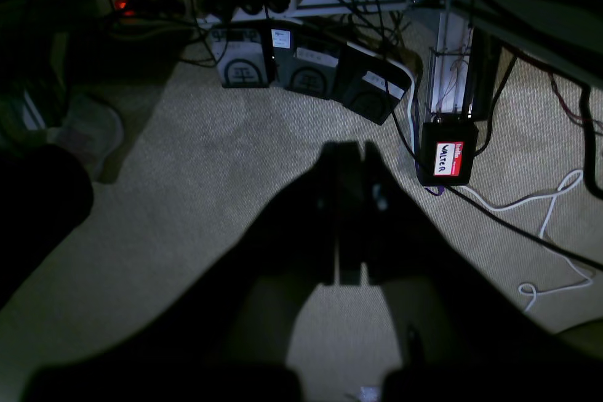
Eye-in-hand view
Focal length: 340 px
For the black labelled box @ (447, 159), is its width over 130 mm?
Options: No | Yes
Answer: No
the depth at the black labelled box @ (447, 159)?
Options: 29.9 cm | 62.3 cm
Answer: 62.3 cm
